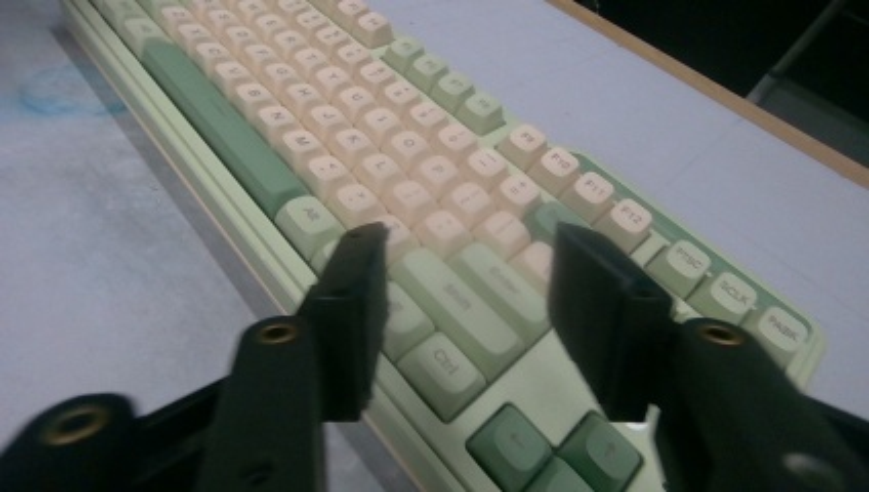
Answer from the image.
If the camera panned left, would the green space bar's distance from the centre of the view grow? No.
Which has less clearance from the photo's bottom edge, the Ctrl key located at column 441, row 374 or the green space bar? The Ctrl key.
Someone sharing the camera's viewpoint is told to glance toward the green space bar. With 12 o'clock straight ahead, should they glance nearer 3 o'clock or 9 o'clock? 9 o'clock.
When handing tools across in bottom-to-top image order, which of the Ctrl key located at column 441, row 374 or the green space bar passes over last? The green space bar.
